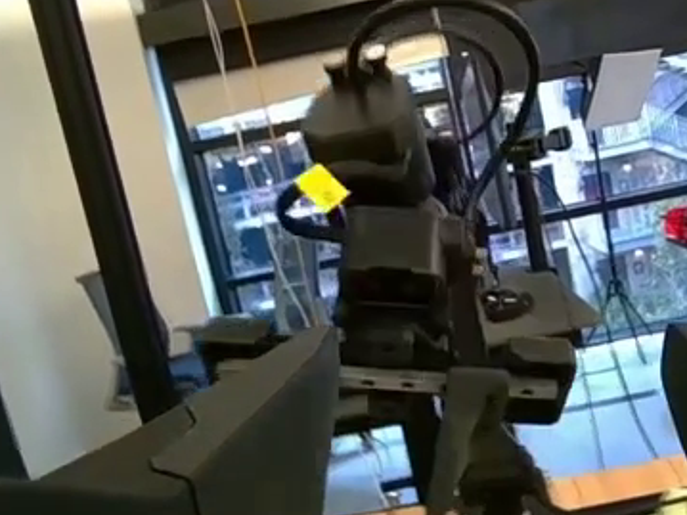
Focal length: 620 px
Pixel (628, 186) sits deeper in the scene than pixel (309, 431), by 324 cm.
In camera coordinates, pixel (307, 381) has a depth of 9 cm.
The camera is separated from pixel (184, 322) by 381 cm.
